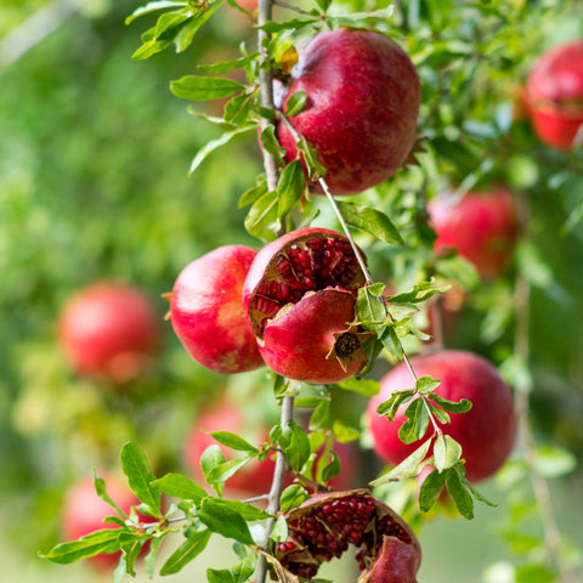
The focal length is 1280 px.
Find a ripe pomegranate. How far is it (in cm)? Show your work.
Location: (354, 107)
Endpoints: (347, 29), (360, 191)
Size in pixels = sqrt((360 - 347)^2 + (191 - 29)^2) = 163 px
True size: about 9.7 cm
Distance from the camera = focal length * true size / size in pixels = 1280 * 9.7 / 163 = 76.2 cm
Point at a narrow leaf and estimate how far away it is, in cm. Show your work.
Location: (204, 88)
Endpoints: (170, 88), (244, 88)
Size in pixels = 244 - 170 = 74 px
True size: about 4.4 cm
Distance from the camera = focal length * true size / size in pixels = 1280 * 4.4 / 74 = 76.1 cm
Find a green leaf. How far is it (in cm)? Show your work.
Location: (85, 547)
Endpoints: (44, 558), (118, 537)
Size in pixels = sqrt((118 - 44)^2 + (558 - 537)^2) = 77 px
True size: about 4.1 cm
Distance from the camera = focal length * true size / size in pixels = 1280 * 4.1 / 77 = 68.2 cm
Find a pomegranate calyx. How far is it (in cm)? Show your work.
Location: (349, 346)
Endpoints: (337, 360), (362, 332)
Size in pixels = sqrt((362 - 337)^2 + (360 - 332)^2) = 38 px
True size: about 2.0 cm
Distance from the camera = focal length * true size / size in pixels = 1280 * 2.0 / 38 = 67.4 cm
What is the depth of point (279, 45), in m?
0.748
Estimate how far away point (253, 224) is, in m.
0.750
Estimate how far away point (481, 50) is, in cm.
94.0
